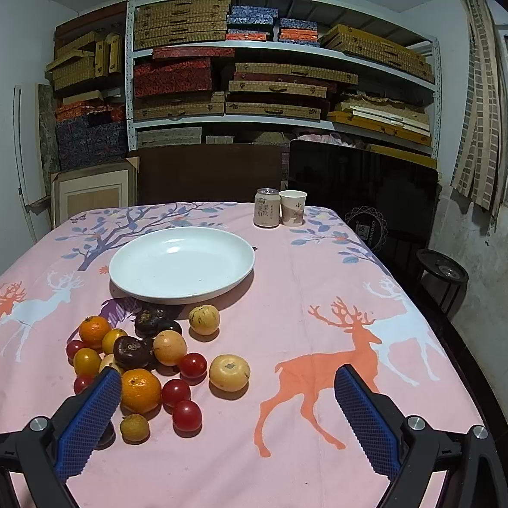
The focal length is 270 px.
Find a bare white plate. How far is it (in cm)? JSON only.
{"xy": [178, 265], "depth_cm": 48.3}
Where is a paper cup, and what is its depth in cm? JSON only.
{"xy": [291, 199], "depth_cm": 61.1}
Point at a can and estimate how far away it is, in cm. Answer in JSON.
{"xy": [267, 201], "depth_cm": 60.9}
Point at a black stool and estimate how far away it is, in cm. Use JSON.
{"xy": [441, 267], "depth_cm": 111.9}
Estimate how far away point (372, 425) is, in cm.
7.1
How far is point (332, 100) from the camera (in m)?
1.204
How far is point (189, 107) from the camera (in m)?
1.187
